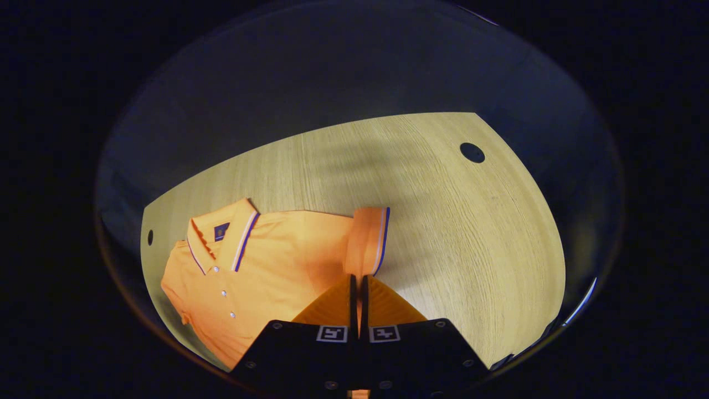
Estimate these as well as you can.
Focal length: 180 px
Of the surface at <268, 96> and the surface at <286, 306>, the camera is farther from the surface at <268, 96>.
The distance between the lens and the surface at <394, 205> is 237mm.
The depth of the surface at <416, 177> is 256mm.
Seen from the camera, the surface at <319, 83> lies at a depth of 211mm.
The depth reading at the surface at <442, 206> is 231mm.
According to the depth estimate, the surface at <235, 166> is 299mm from the camera.
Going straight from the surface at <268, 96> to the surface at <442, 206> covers 325mm.
